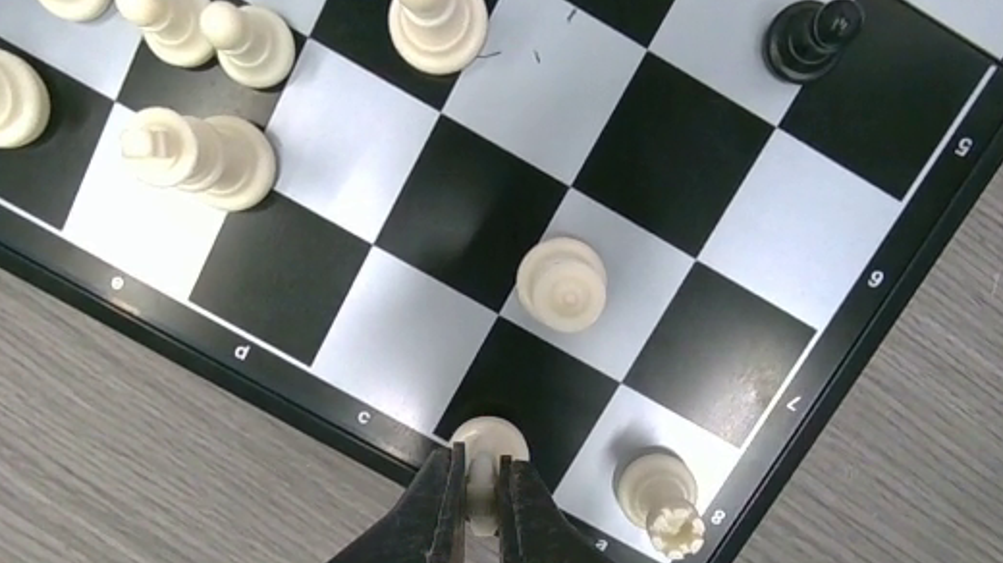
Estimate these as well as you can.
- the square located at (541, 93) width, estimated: 1.1 in.
